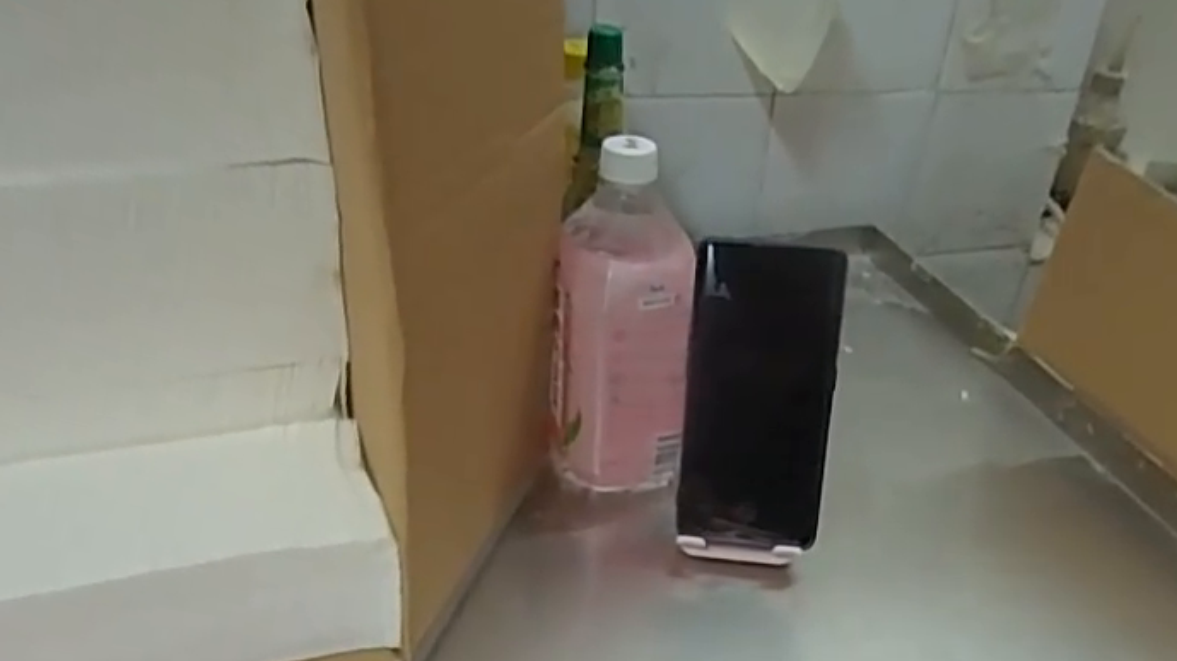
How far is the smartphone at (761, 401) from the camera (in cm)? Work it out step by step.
Edge pixels: (773, 242), (747, 561)
Real span across the view ≈ 17.0 cm
Span in pixels = √((773 - 747)² + (561 - 242)²) = 320 px
Focal length ≈ 960 px
Depth = focal length · real span / span in pixels = 960 · 17.0 / 320 = 51.0 cm
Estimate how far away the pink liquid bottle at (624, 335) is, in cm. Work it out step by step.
Edge pixels: (635, 134), (611, 492)
Real span across the view ≈ 20.4 cm
Span in pixels = √((635 - 611)² + (492 - 134)²) = 359 px
Depth = focal length · real span / span in pixels = 960 · 20.4 / 359 = 54.6 cm
